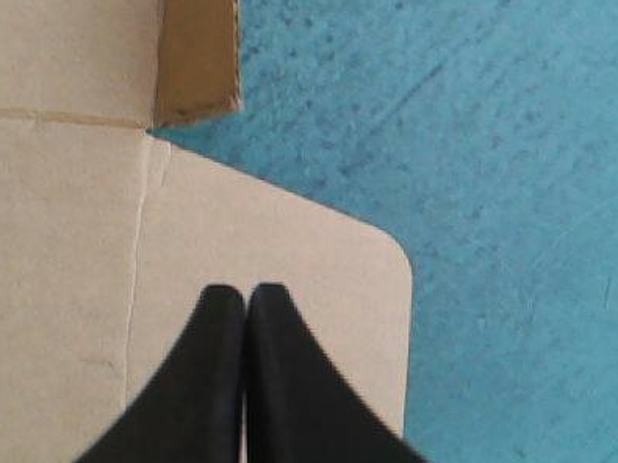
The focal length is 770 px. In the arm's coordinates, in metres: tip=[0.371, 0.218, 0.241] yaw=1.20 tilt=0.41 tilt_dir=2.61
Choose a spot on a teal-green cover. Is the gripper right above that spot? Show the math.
Teal-green cover: pixel (485, 111)
Spot straight below the gripper: (205, 245)
Gap right in the picture: about 0.099 m
Gap up in the picture: about 0.050 m
Picture right, in the arm's axes = (cos(yaw), sin(yaw)) = (cos(1.20), sin(1.20)) = (0.362, 0.932)
Picture up, in the arm's axes = (-sin(yaw), cos(yaw)) = (-0.932, 0.362)
Move = gap right * picture right + gap up * picture up = 0.099 * (0.362, 0.932) + 0.050 * (-0.932, 0.362) = (-0.011, 0.110) m
Goal = tip + move = (0.371, 0.218) + (-0.011, 0.110) = (0.360, 0.328) m
Distance to move = sqrt((-0.011)^2 + 0.110^2) = 0.111 m
Lined up (within 0.02 m)? 0.111 >= 0.02, so no
